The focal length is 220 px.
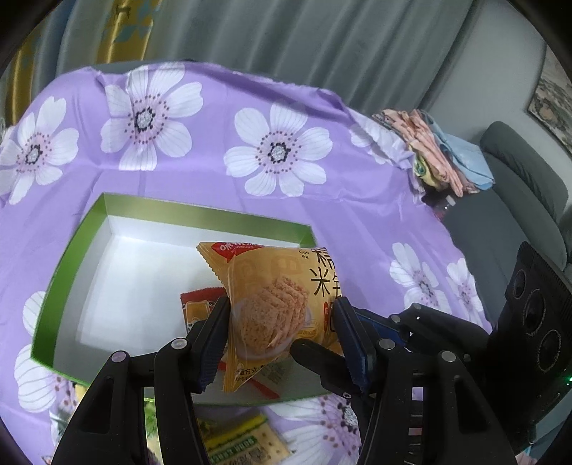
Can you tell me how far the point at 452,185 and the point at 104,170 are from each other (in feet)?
3.063

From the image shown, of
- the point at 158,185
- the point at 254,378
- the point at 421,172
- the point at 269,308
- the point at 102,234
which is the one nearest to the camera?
the point at 269,308

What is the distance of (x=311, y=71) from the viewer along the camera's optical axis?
0.705 metres

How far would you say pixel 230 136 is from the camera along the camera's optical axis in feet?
1.308

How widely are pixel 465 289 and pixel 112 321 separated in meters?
0.838

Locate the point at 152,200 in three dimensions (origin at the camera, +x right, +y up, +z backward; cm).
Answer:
(-14.6, 4.8, -20.9)

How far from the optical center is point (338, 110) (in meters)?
0.429

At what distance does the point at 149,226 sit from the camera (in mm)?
231

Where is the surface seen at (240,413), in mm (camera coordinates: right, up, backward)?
(-41, -160, -161)

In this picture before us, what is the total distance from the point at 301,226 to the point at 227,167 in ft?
0.790

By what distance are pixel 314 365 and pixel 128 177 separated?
408mm

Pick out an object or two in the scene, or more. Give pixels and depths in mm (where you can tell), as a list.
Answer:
- box (72, 265)
- desk (215, 179): 392 mm

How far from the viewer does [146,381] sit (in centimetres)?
5.8

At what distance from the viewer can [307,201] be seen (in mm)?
424

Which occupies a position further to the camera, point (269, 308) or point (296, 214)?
point (296, 214)

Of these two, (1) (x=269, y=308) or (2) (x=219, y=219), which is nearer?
(1) (x=269, y=308)

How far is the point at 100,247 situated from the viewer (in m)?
0.198

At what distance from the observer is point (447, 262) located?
54.9cm
